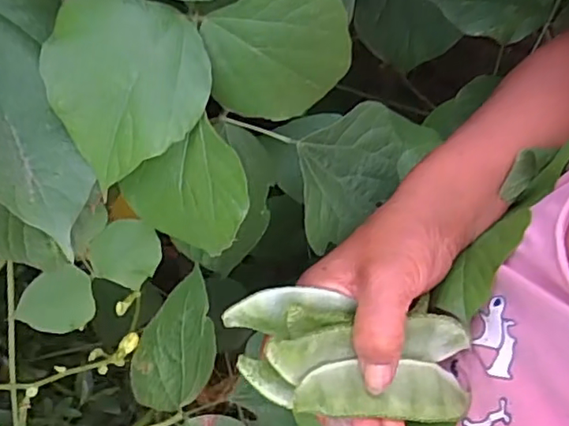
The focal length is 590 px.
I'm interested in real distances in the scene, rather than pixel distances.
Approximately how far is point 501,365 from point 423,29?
37.5 centimetres

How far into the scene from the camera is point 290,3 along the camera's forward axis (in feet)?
0.652

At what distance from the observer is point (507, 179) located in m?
0.355

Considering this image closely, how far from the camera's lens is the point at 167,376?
1.092 feet

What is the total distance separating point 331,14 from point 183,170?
76 mm

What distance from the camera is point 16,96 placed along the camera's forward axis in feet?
0.684

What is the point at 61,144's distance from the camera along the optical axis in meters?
0.209

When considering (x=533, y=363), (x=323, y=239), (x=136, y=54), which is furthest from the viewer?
(x=323, y=239)

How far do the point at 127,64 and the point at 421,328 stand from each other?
0.682 ft

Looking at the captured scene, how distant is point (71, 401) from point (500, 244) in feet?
1.243

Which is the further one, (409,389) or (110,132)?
(409,389)

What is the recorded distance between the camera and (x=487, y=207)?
1.162 feet

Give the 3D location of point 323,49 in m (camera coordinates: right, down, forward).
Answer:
(0.015, -0.061, 0.217)

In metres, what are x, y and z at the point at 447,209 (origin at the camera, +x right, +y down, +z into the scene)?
(0.093, -0.002, 0.334)

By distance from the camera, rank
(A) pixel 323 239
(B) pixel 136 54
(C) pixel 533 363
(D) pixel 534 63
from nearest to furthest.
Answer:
(B) pixel 136 54, (C) pixel 533 363, (A) pixel 323 239, (D) pixel 534 63

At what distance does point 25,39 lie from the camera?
0.211 meters

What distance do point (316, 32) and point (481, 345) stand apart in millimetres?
210

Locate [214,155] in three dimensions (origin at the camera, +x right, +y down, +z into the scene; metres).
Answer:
(-0.024, -0.020, 0.201)

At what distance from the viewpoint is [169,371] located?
1.094ft

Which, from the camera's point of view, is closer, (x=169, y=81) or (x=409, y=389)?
(x=169, y=81)

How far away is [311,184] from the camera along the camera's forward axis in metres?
0.345

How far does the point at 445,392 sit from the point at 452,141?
150 millimetres

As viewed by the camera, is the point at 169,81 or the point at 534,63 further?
the point at 534,63
